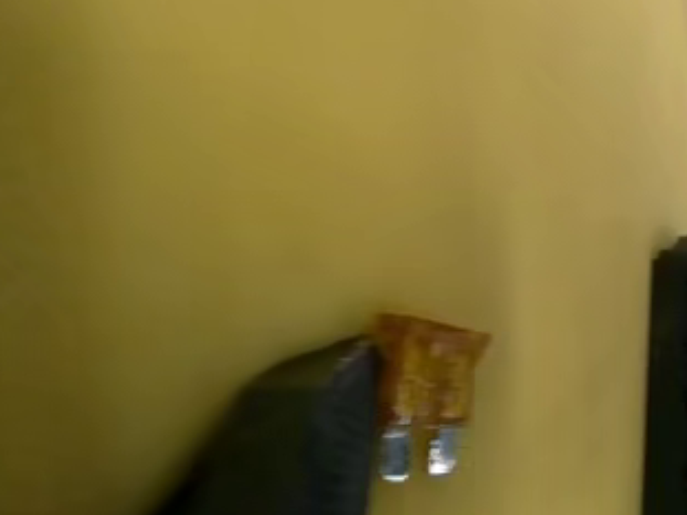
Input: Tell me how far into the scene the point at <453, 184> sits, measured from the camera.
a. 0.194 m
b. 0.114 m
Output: b.
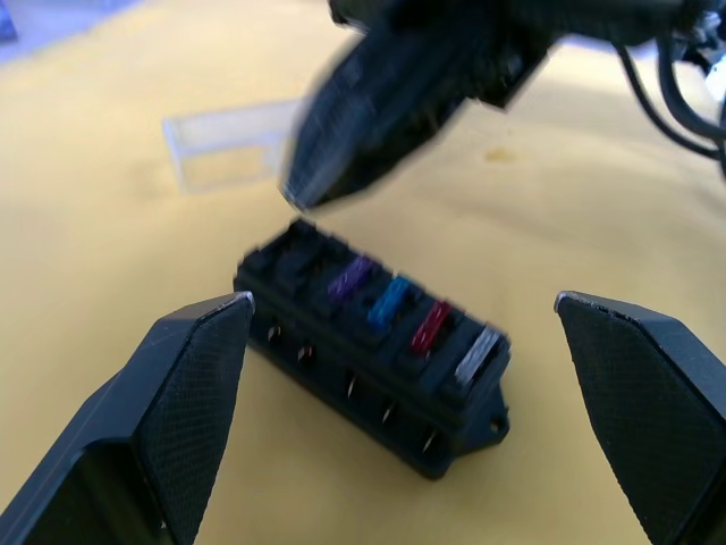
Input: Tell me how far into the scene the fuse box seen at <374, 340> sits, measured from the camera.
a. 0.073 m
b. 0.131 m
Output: b.
